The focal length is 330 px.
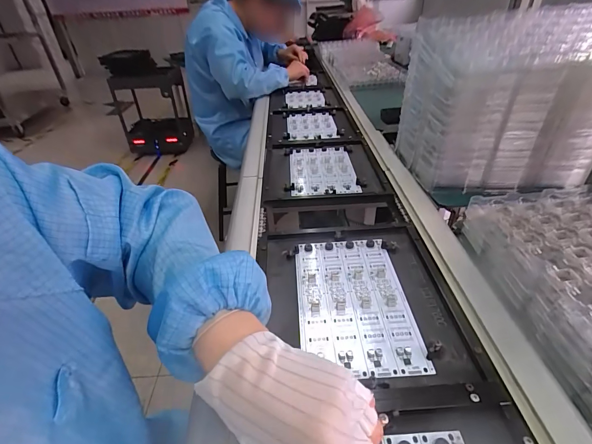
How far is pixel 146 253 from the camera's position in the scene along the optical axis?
0.30m

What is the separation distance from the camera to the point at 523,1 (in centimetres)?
64.5

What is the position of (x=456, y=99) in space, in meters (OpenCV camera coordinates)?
(0.242, -0.186, 0.496)

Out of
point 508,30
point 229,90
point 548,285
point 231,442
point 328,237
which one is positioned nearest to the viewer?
point 231,442

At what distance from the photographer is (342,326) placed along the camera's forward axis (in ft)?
1.22

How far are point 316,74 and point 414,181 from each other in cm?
103.1

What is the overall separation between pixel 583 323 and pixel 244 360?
30.4 centimetres

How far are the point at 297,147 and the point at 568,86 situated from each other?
20.11 inches

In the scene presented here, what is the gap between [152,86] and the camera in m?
2.38

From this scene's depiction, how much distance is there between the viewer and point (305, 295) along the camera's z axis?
41.4cm

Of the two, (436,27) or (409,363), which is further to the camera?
(436,27)

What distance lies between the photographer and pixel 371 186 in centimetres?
62.5

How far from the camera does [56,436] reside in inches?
7.74

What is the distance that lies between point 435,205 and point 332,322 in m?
0.30

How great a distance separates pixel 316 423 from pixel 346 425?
0.02m

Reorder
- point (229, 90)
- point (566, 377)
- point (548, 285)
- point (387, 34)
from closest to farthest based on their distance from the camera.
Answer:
point (566, 377) < point (548, 285) < point (229, 90) < point (387, 34)

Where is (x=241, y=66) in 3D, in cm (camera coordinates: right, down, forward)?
(-18.5, -53.2, 112.5)

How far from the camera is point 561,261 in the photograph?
1.145ft

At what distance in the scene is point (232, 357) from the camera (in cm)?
22.3

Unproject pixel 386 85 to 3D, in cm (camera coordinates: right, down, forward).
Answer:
(33.7, -51.0, 122.5)

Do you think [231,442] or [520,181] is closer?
[231,442]

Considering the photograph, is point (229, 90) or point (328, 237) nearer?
point (328, 237)

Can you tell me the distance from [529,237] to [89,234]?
17.90 inches
